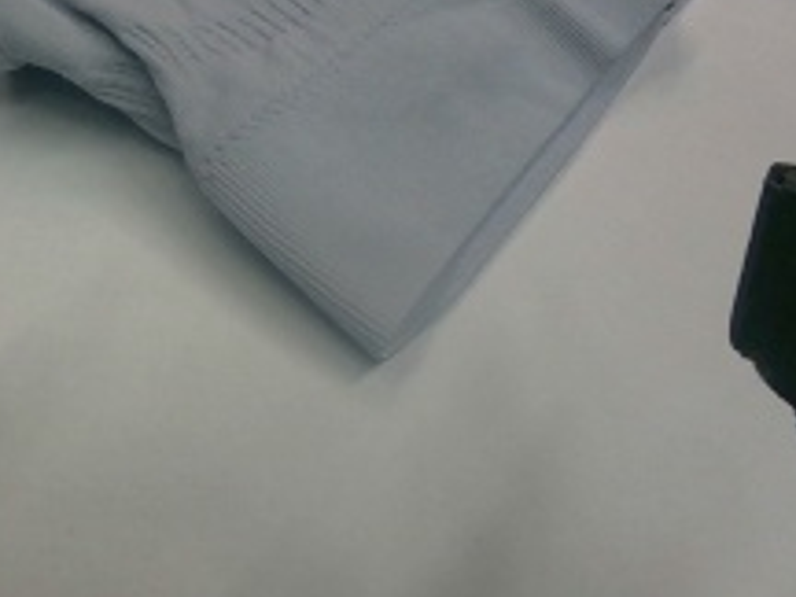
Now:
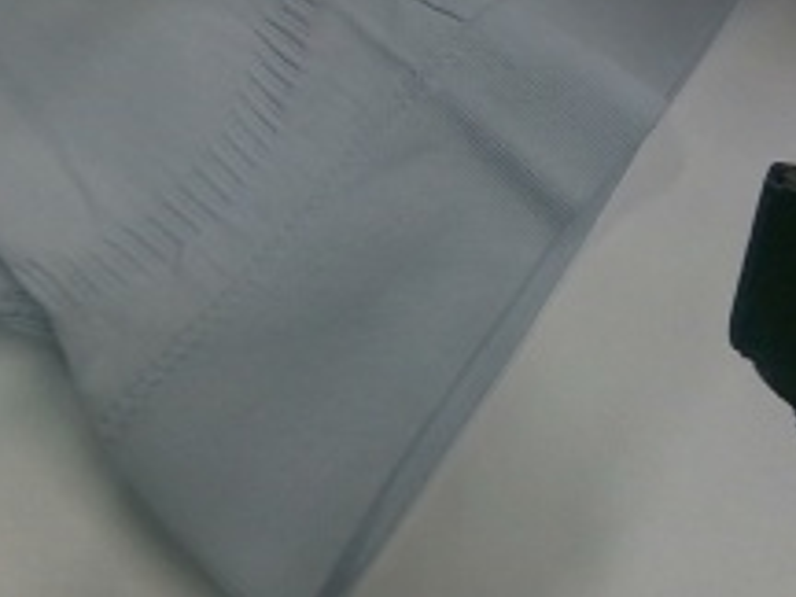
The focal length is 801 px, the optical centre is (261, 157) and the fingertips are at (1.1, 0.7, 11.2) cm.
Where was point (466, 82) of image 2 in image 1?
out of view
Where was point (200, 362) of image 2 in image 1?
[295, 122]
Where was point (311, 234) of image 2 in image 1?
[386, 43]
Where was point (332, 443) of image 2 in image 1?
[411, 208]
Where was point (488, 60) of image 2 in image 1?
out of view
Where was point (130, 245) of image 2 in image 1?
[225, 34]
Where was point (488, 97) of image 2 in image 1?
out of view
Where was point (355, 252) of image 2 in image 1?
[424, 64]
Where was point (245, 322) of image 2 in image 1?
[332, 99]
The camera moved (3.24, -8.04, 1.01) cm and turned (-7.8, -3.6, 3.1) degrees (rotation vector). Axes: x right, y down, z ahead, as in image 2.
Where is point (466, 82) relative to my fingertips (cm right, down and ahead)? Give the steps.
Same point in image 1: out of view, so can't triangulate
Depth ≈ 21.5 cm
Right of the camera = (x - centre x) · depth / focal length = (466 - 261) · 21.5 / 801 = 5.5 cm
Down from the camera = (y - centre y) · depth / focal length = (82 - 157) · 21.5 / 801 = -2.0 cm
Offset = (right, down, depth) - fingertips = (5.5, -2.0, 21.5) - (1.1, 0.7, 11.2) = (4.4, -2.7, 10.3) cm
Between the fingers? no
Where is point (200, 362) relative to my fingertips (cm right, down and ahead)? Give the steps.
Same point in image 1: (295, 122)
Lens distortion: small
With the camera's turn undone = (295, 122) rotated by (7.8, 3.6, -3.1) degrees = (342, 8)
Disparity in y = 8 - 362 = -354 px
Pixels from centre = 8 - 157 = -149 px
Depth = (focal length · move down - pixels from centre · move ahead) / disparity = (801 · (-8.04) - (-149) · 1.01) / (-354) = (-6440.04 - (-150.49)) / (-354) = -6289.55 / (-354) = 17.8 cm
Right of the camera = (x - centre x) · depth / focal length = (200 - 261) · 17.8 / 801 = -1.4 cm
Down from the camera = (y - centre y) · depth / focal length = (362 - 157) · 17.8 / 801 = 4.6 cm
Offset = (right, down, depth) - fingertips = (-1.4, 4.6, 17.8) - (1.1, 0.7, 11.2) = (-2.5, 3.9, 6.6) cm
Between the fingers? no
